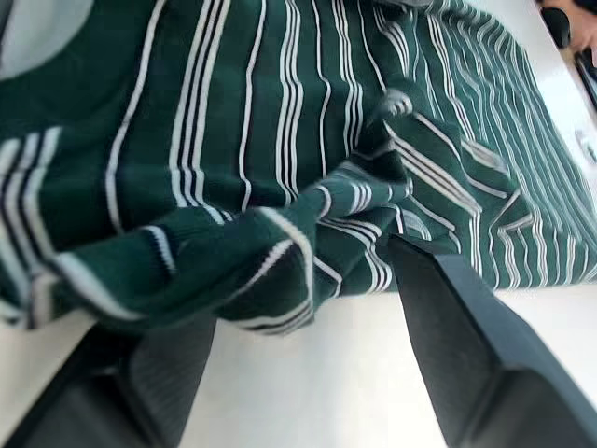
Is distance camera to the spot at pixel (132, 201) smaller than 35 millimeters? nope
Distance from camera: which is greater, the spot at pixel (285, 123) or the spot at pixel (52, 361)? spot at pixel (285, 123)
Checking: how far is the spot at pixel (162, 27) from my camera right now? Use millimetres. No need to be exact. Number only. 109
